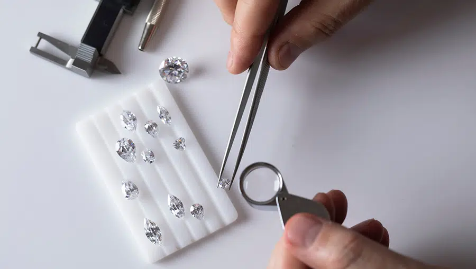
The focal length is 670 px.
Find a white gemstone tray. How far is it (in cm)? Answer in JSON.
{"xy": [157, 174], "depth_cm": 39.4}
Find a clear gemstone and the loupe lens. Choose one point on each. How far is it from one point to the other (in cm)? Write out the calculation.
Clear gemstone: at (174, 70), depth ≈ 39.9 cm
Loupe lens: at (261, 184), depth ≈ 32.4 cm
Offset in the image plane ≈ 8.0 cm
Depth offset = 39.9 − 32.4 = 7.5 cm
Total distance = √(offset in the image plane² + depth offset²) = √(8.0² + 7.5²) = 11.0 cm
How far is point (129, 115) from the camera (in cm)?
39.4
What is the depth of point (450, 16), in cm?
42.2
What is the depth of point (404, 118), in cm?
41.1
